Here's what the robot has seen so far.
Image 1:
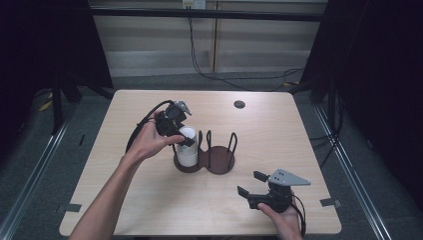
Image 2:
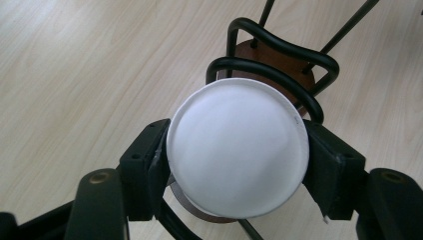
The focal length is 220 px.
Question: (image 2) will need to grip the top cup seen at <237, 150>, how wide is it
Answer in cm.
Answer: 5.2 centimeters.

